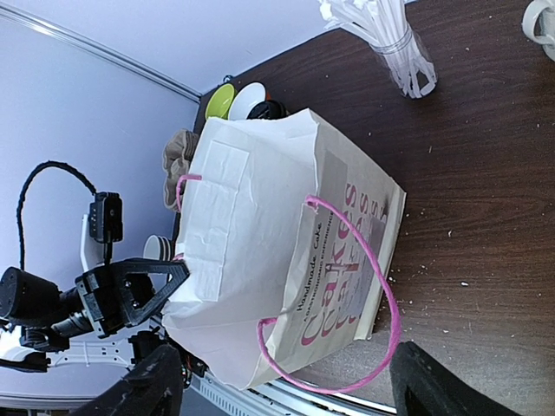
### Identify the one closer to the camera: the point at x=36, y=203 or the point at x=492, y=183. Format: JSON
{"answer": "point at x=492, y=183"}

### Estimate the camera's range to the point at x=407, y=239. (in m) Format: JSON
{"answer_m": 0.378}

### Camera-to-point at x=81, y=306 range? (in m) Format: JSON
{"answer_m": 0.254}

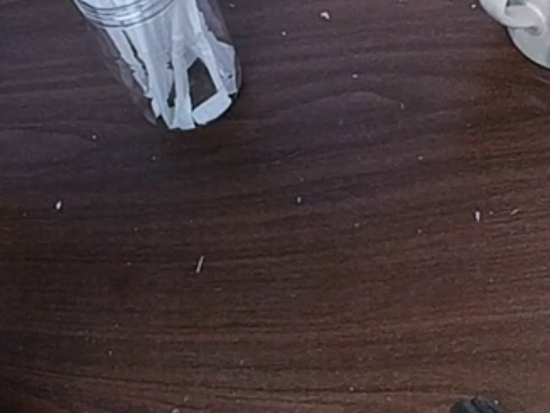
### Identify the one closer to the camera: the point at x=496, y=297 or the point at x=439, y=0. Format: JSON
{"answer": "point at x=496, y=297"}

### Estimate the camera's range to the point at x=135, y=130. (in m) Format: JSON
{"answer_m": 0.375}

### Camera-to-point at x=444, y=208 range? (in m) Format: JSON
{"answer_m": 0.328}

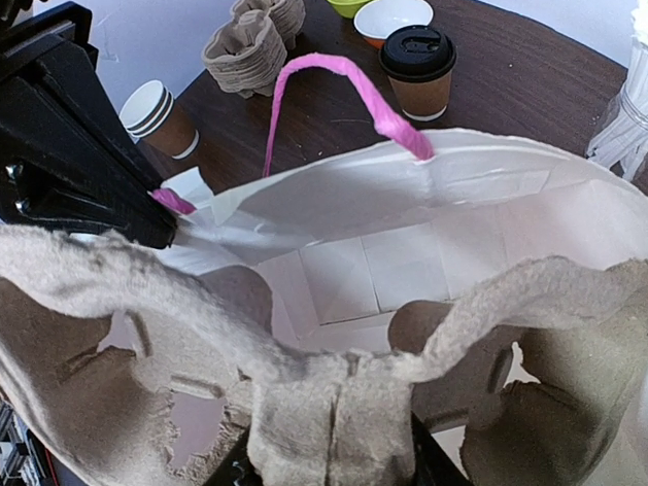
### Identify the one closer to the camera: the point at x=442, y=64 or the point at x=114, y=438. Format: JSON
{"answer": "point at x=114, y=438"}

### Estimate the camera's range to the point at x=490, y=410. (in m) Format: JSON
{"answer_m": 0.089}

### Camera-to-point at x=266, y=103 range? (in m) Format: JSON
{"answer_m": 0.515}

